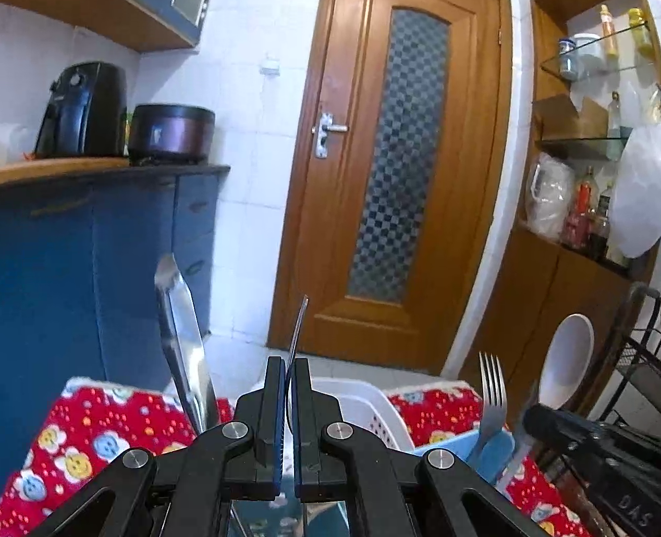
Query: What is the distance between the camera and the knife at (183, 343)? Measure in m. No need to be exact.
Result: The camera is 0.14 metres from the knife at (183, 343).
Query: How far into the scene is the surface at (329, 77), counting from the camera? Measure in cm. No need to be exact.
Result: I'd estimate 110 centimetres.
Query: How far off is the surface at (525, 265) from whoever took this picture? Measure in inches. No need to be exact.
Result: It's about 40 inches away.
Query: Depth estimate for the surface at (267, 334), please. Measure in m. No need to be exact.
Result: Its depth is about 1.46 metres.
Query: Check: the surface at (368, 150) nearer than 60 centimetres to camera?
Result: No
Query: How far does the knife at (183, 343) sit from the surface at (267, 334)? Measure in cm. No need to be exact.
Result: I get 137 centimetres.
